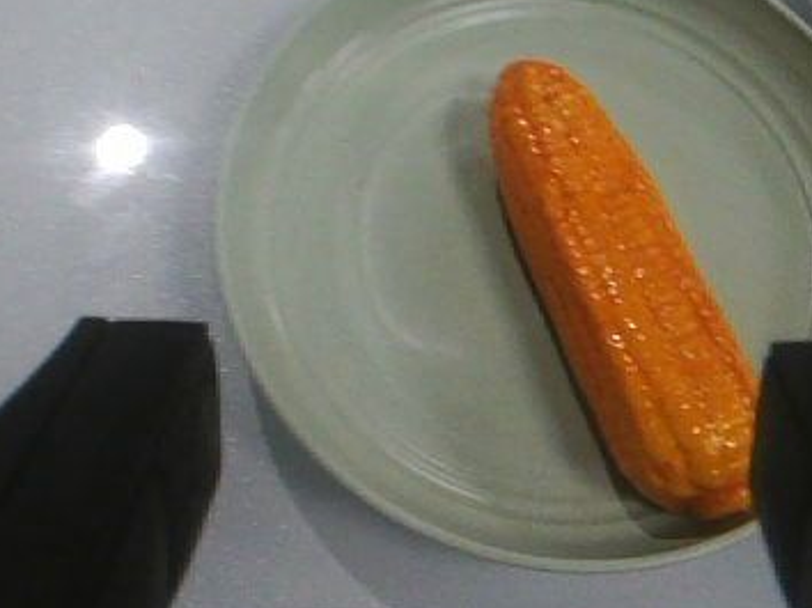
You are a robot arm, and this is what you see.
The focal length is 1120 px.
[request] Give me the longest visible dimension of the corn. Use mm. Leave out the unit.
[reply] 133
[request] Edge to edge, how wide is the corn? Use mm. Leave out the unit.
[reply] 41
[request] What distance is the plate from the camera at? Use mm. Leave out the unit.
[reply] 322
